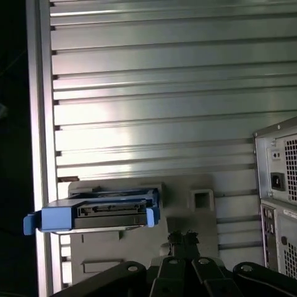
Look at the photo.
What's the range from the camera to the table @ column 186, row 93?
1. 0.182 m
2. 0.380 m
2
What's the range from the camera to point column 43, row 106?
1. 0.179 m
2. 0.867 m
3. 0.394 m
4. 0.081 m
3
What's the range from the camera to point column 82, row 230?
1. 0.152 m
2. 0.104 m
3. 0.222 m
3
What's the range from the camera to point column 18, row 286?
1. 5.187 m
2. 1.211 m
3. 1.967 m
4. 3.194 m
2
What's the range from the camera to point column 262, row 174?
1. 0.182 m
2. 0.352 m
2
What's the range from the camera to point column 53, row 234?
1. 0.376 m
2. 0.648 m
1
